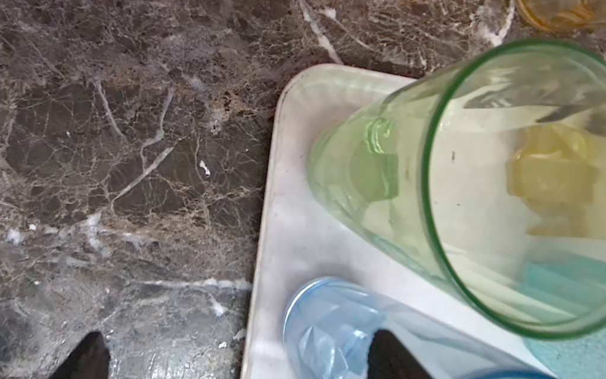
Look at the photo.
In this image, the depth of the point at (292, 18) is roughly 25 cm.
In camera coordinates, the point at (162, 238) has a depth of 24 cm.
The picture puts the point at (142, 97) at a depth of 23 cm.
